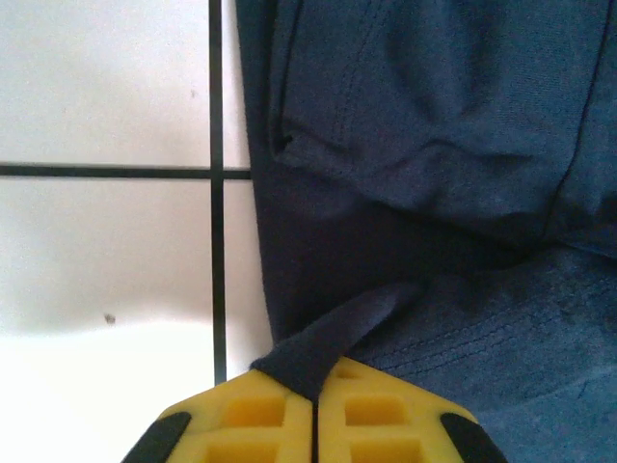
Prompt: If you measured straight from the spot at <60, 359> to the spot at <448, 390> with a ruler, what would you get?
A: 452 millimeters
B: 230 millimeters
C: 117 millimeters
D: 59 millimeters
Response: C: 117 millimeters

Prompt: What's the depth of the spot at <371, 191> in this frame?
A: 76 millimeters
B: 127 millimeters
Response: B: 127 millimeters

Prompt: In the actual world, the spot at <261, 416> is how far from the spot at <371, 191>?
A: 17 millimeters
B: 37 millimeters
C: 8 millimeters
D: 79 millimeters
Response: D: 79 millimeters

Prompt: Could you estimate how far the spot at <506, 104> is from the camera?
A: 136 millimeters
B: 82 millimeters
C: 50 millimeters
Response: A: 136 millimeters

